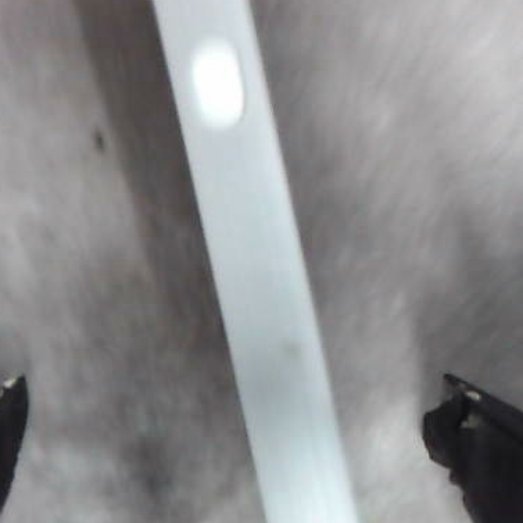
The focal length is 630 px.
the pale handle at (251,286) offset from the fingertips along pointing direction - 13 millimeters
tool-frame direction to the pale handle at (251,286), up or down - up
